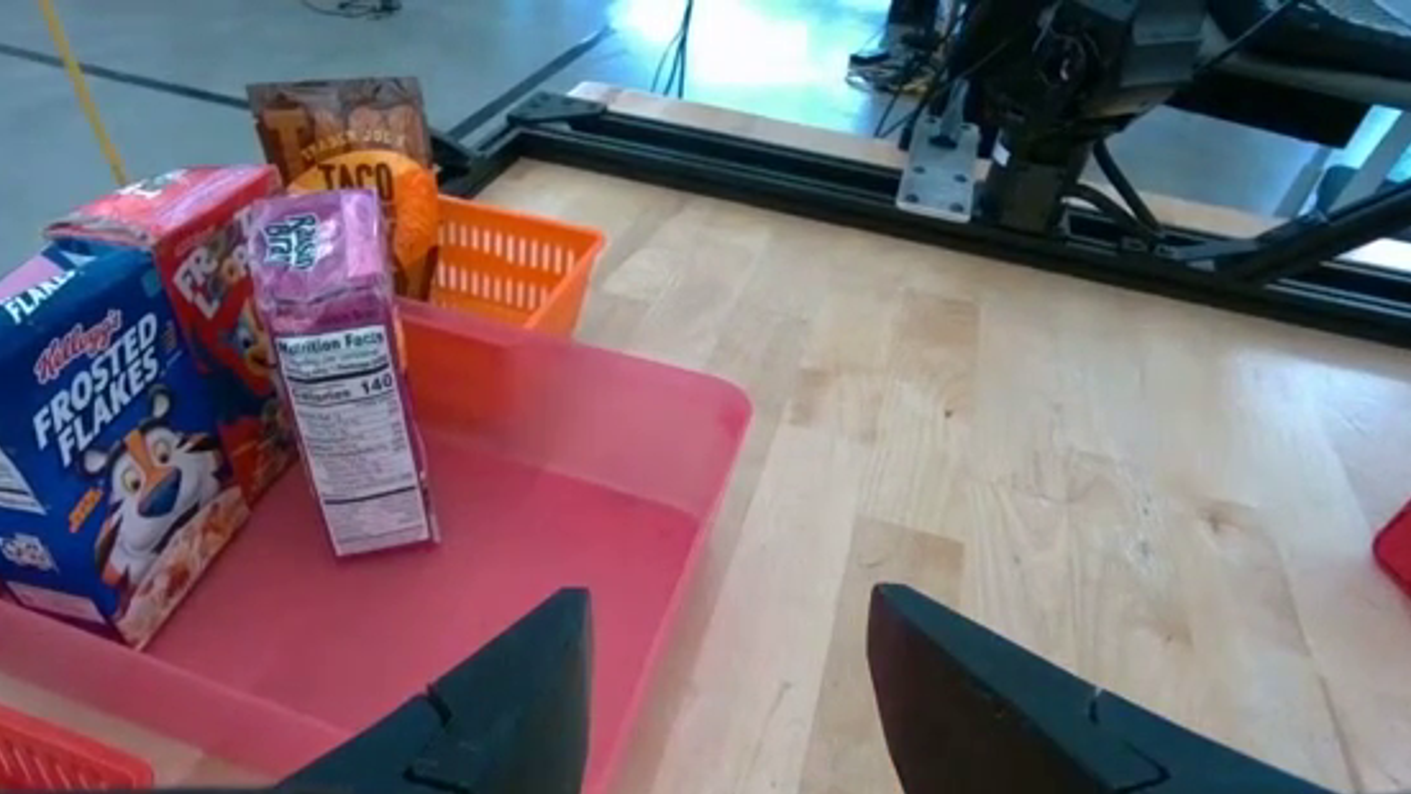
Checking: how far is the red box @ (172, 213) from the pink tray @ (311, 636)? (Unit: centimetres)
Approx. 15.4 cm.
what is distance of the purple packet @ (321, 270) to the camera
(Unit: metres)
Approx. 0.255 m.
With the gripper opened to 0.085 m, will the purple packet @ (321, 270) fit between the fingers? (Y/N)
Y.
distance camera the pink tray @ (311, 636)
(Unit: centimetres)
Approx. 30.3 cm.
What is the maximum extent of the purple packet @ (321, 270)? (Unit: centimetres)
Approx. 12.7 cm.
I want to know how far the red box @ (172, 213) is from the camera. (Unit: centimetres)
Approx. 27.6 cm.
